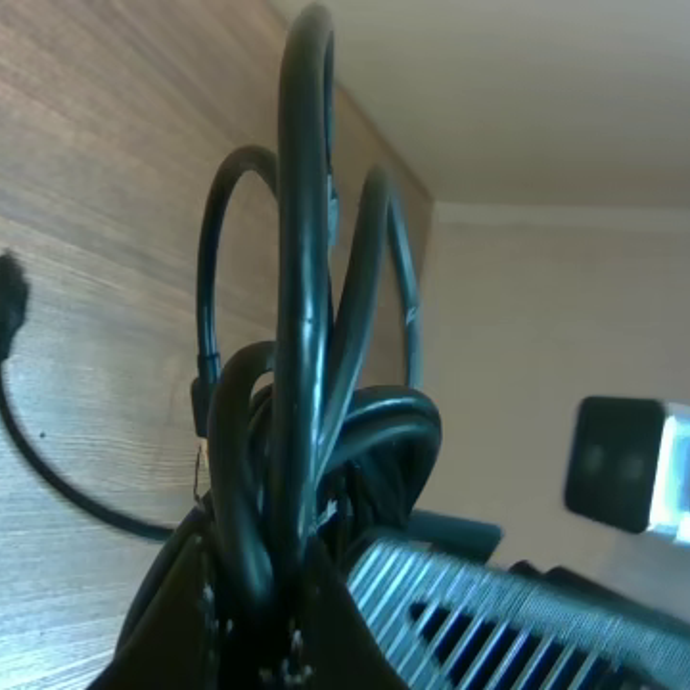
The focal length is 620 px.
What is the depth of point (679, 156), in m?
0.618
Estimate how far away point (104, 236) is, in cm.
38.9
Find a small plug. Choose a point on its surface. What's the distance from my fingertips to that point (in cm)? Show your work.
Where the fingertips would meet: pixel (250, 567), depth ≈ 9.5 cm
Small plug: pixel (6, 288), depth ≈ 33.8 cm
Ahead = object depth - fingertip depth = 33.8 - 9.5 = 24.3 cm
Right of the fingertips ≈ -13.5 cm
Down from the fingertips ≈ -6.6 cm
Distance = √(ahead² + right² + down²) = √(24.3² + (-13.5)² + (-6.6)²) = 28.6 cm
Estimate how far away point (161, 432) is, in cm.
46.0
